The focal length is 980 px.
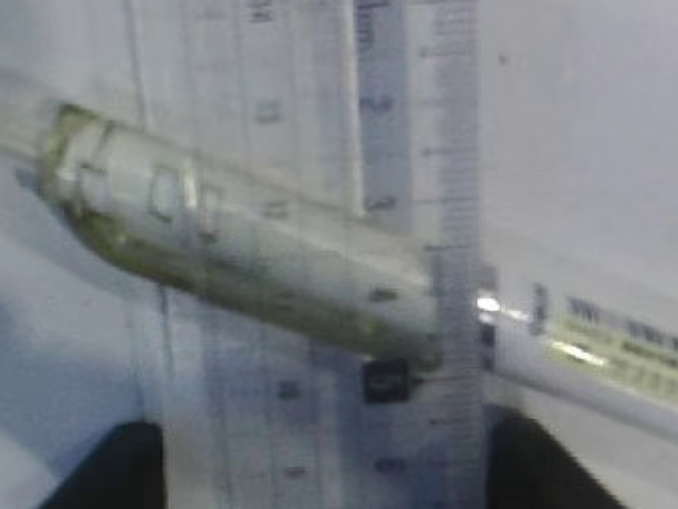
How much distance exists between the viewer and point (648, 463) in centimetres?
12.3

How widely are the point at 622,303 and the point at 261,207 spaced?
44 mm

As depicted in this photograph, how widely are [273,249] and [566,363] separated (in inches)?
1.37

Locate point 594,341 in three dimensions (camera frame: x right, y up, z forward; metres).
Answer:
(0.028, -0.010, 0.110)

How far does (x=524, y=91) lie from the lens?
0.354 feet

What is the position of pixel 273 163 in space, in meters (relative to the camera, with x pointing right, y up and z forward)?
(-0.007, 0.010, 0.108)

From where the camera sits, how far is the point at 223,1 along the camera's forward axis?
103 millimetres

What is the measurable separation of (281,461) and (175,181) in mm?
39

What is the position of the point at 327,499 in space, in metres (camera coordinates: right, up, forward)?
(-0.001, -0.030, 0.123)

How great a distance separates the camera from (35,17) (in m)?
0.103

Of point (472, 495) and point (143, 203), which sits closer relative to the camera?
point (143, 203)

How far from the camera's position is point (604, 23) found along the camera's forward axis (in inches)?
4.18

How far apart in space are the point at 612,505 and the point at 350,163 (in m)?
0.044

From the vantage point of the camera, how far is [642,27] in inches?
4.19

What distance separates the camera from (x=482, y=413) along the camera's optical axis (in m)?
0.119

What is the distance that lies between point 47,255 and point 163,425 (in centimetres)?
2.5

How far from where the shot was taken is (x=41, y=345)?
0.115 metres

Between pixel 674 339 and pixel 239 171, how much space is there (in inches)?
2.07

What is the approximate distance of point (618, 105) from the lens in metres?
0.109
